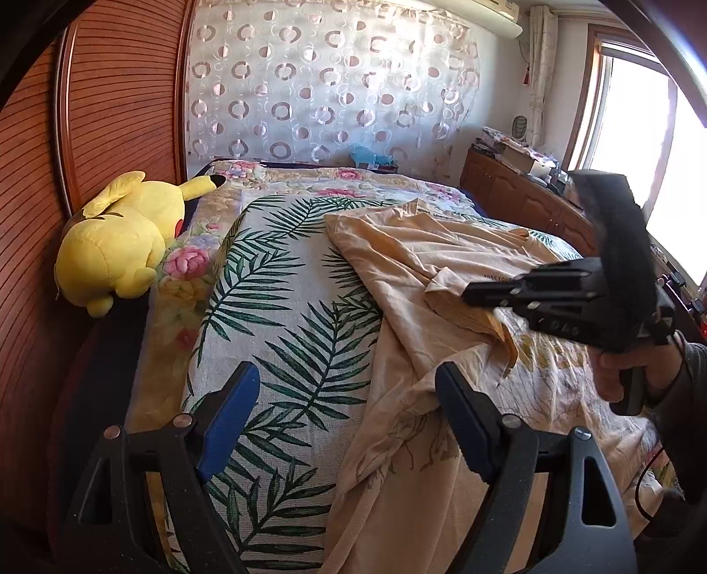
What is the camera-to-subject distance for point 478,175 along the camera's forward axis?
6.134ft

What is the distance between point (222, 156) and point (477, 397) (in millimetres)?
2196

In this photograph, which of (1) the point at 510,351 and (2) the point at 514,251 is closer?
(1) the point at 510,351

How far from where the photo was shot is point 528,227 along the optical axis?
56.14 inches

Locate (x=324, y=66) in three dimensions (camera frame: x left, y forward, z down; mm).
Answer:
(159, 1386, -1593)

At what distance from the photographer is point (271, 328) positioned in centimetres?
19.3

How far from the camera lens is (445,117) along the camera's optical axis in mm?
1696

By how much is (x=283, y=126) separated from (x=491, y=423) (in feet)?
6.847

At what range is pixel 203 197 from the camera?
2.735ft

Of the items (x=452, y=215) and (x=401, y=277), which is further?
(x=452, y=215)

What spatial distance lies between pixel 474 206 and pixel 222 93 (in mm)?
1841

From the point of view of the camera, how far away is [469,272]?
28.1 cm

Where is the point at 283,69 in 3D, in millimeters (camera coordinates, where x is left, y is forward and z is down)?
(434, 1355, -1560)

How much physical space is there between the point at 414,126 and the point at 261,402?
218.4 centimetres

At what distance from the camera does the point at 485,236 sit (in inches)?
14.19

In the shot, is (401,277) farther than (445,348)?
Yes

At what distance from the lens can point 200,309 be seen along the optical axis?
0.475 m

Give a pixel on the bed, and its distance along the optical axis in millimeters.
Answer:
(283, 282), 231 millimeters
